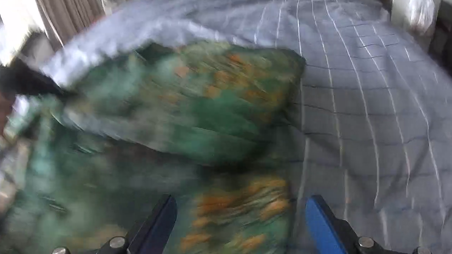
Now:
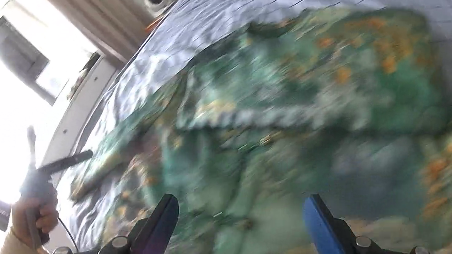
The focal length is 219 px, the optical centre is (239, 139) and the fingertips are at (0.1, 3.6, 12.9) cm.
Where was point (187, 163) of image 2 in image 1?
[51, 154]
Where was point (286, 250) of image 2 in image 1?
[71, 237]
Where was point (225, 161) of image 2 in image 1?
[72, 157]
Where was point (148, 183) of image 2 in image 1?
[25, 166]
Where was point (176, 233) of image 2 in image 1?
[25, 208]
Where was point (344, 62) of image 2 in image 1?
[180, 88]
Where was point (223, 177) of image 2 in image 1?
[63, 170]
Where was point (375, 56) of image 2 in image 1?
[206, 86]
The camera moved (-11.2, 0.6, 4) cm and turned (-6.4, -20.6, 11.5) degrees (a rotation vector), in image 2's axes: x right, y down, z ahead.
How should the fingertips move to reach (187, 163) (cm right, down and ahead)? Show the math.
Same point in image 1: (51, 154)
Lens distortion: too large to triangulate
Depth by eye ~ 30.1 cm
Right of the camera ~ -7.4 cm
Down from the camera ~ 3.4 cm
Offset = (right, down, depth) - fingertips = (-7.4, 3.4, 30.1) - (0.1, 3.6, 12.9) = (-7.5, -0.2, 17.2) cm
Between the fingers? no
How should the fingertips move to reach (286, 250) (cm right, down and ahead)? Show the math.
Same point in image 1: (71, 237)
Lens distortion: too large to triangulate
Depth by eye ~ 15.7 cm
Right of the camera ~ 3.8 cm
Down from the camera ~ 8.9 cm
Offset = (right, down, depth) - fingertips = (3.8, 8.9, 15.7) - (0.1, 3.6, 12.9) = (3.7, 5.3, 2.8) cm
Between the fingers? no
